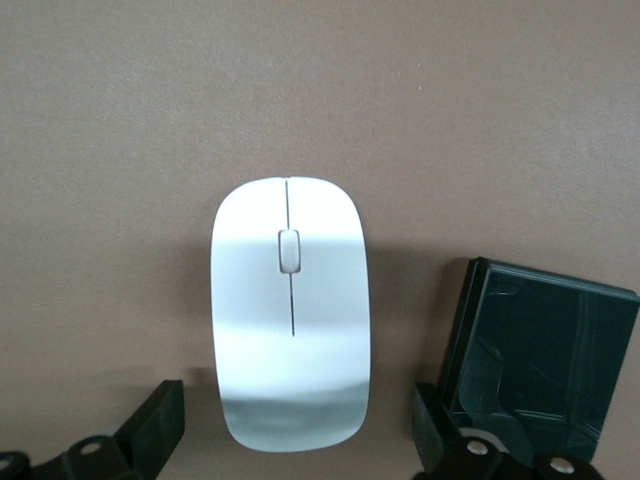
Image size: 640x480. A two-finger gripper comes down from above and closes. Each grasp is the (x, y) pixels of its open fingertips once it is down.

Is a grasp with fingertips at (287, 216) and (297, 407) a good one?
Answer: No

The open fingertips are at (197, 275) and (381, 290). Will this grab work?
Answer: Yes

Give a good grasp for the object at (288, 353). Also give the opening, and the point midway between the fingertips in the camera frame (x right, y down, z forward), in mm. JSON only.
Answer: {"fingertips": [[191, 322], [389, 307]], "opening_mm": 83, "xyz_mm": [-13, 30, 162]}

